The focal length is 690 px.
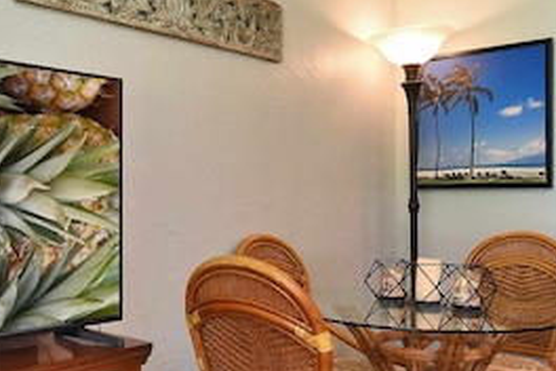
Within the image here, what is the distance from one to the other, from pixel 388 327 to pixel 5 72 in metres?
1.27

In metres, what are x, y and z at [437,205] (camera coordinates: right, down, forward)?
(0.81, 0.11, 3.76)

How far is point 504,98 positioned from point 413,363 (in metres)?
1.76

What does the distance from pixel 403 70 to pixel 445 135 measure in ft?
1.32

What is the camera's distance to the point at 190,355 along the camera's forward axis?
263cm

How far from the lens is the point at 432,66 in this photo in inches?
149

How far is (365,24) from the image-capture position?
12.1ft

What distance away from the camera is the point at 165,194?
252 centimetres

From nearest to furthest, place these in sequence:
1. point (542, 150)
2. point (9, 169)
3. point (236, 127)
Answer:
1. point (9, 169)
2. point (236, 127)
3. point (542, 150)

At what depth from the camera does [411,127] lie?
11.3 ft

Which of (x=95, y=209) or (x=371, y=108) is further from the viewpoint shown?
(x=371, y=108)

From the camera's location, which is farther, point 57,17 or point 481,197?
point 481,197

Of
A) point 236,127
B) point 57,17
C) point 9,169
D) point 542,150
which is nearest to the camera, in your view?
point 9,169

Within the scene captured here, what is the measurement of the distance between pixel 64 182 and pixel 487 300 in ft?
5.03

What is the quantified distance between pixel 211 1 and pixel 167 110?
0.50m

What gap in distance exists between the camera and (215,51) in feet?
9.16

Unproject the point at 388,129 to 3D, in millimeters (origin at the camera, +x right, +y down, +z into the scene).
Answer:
(578, -296, 3901)

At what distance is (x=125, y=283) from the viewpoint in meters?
2.35

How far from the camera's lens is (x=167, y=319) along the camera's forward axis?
99.3 inches

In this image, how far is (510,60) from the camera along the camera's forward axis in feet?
11.7

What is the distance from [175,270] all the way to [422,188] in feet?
5.59

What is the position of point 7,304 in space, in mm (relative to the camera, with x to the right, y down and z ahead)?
(-668, 294, 1597)
